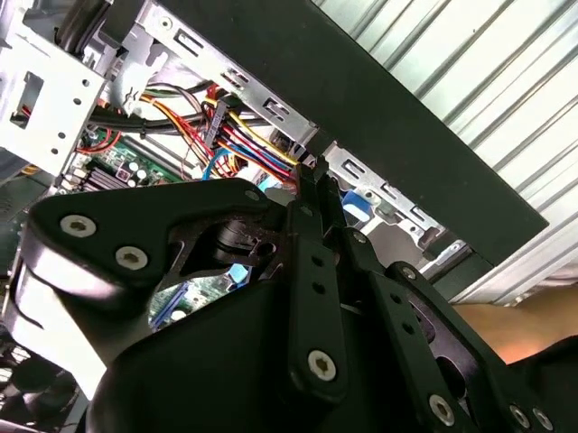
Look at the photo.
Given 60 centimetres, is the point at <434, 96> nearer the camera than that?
Yep
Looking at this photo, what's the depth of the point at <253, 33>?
14.0 centimetres
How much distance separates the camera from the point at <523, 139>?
35.0 centimetres
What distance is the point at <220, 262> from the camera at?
10.9 centimetres
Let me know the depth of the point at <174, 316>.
43.6 centimetres
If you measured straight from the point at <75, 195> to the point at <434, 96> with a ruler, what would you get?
32.8 centimetres
